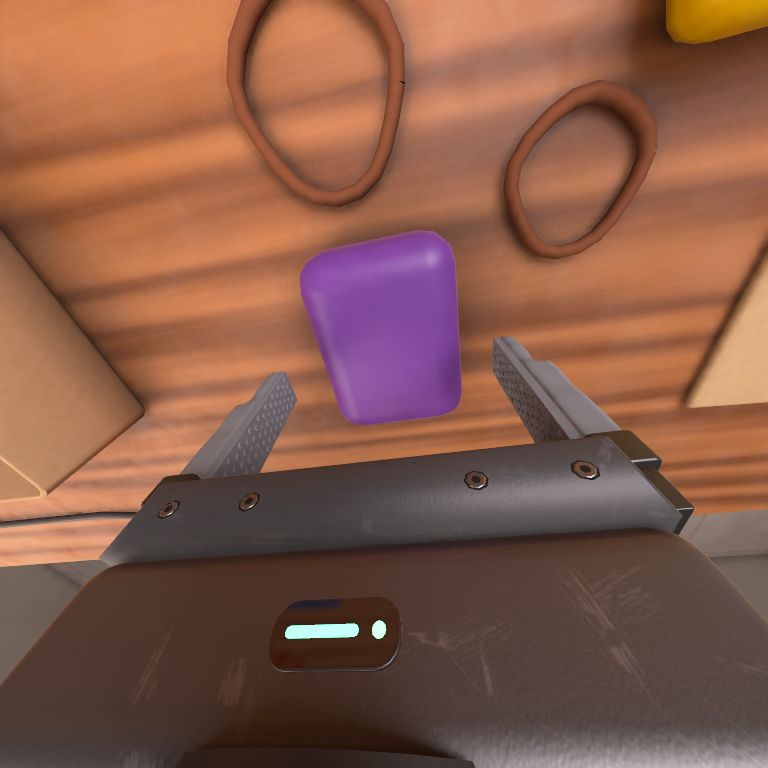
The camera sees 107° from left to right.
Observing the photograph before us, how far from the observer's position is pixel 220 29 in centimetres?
13.3

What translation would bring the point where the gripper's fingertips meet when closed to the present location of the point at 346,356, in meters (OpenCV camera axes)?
(-0.024, -0.010, 0.014)

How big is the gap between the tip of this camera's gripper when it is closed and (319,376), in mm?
98

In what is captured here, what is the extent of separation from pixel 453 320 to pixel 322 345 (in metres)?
0.079

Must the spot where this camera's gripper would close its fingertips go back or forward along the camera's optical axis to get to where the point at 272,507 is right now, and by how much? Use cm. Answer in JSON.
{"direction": "back", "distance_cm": 9.1}

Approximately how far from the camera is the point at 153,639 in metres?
0.043

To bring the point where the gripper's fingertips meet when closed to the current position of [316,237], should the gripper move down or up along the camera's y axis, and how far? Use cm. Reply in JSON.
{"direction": "up", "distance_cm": 8.7}

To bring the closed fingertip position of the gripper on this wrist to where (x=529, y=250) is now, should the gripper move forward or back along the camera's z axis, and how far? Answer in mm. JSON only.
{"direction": "forward", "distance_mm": 26}

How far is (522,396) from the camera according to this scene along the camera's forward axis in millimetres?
108

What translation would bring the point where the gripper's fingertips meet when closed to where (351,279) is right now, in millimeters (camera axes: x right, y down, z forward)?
(-19, -47, -8)

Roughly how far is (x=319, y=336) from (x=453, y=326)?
0.079 metres

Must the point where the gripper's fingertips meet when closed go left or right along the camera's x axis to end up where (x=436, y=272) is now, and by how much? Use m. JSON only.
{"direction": "right", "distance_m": 0.025}

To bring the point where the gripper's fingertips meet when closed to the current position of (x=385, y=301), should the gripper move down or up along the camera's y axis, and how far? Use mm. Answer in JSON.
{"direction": "up", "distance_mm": 37}

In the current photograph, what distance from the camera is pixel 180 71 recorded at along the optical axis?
0.463 feet

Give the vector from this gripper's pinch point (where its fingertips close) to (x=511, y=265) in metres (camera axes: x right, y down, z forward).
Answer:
(0.082, -0.071, 0.031)

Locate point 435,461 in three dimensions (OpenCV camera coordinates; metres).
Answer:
(0.012, 0.018, 0.063)

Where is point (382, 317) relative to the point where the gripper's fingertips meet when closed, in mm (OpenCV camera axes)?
(-3, -30, 1)

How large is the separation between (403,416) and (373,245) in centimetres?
10.7

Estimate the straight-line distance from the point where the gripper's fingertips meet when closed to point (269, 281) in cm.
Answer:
11.2

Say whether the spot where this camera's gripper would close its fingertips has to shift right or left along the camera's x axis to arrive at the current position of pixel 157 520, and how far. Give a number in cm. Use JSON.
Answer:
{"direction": "left", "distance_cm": 5.4}
